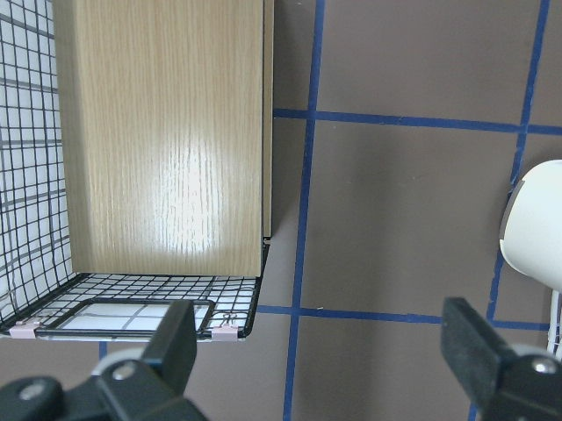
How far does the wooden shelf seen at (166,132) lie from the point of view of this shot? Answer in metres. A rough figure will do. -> 0.39
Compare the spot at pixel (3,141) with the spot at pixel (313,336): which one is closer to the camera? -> spot at pixel (3,141)
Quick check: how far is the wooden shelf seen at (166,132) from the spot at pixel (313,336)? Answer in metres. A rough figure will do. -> 0.30
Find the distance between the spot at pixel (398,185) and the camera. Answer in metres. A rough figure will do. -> 0.48
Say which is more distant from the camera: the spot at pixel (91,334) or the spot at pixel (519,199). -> spot at pixel (519,199)
